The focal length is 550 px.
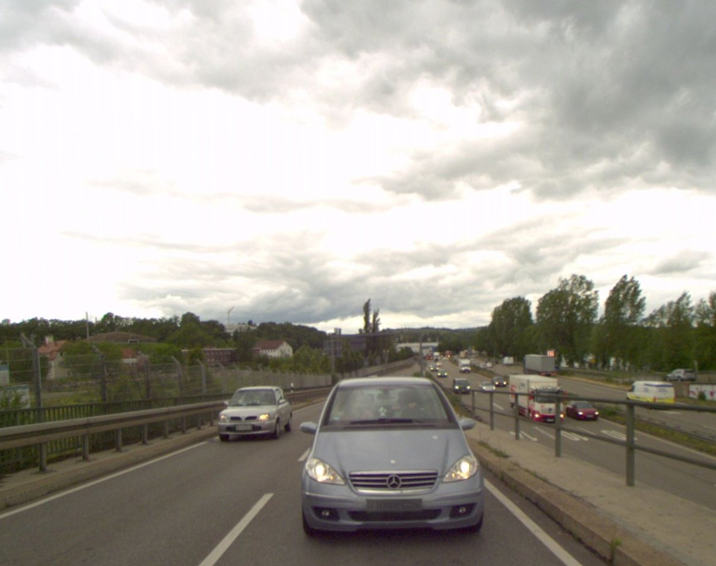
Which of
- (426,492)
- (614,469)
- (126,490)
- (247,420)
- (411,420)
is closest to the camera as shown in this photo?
(426,492)

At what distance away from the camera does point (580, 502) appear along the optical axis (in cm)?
600

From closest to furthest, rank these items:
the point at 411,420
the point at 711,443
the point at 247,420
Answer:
1. the point at 411,420
2. the point at 247,420
3. the point at 711,443

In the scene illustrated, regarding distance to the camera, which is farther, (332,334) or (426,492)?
(332,334)

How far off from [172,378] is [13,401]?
18.3 ft

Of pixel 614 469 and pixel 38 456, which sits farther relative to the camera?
pixel 614 469

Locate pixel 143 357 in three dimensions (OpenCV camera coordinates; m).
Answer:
(-6.01, 2.11, 15.27)

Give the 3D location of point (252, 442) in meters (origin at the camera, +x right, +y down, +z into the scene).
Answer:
(-2.92, 4.36, 14.56)

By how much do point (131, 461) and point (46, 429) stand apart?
1.68 metres

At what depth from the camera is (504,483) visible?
7321 mm

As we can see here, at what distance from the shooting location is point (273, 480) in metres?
8.84

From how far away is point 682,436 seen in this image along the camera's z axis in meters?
33.6

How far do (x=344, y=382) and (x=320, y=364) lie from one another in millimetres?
13051

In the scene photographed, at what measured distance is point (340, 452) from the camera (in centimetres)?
523

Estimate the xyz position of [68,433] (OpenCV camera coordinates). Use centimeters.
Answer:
(-496, 257, 912)

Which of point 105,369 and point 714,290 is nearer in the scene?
point 105,369

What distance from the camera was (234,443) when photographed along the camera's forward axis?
14.6m

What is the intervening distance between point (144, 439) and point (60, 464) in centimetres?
247

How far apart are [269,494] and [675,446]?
33071 mm

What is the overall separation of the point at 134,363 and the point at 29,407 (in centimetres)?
449

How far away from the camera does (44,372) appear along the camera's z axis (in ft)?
34.0

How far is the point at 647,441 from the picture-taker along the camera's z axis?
34.1 metres

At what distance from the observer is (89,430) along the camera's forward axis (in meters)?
9.92
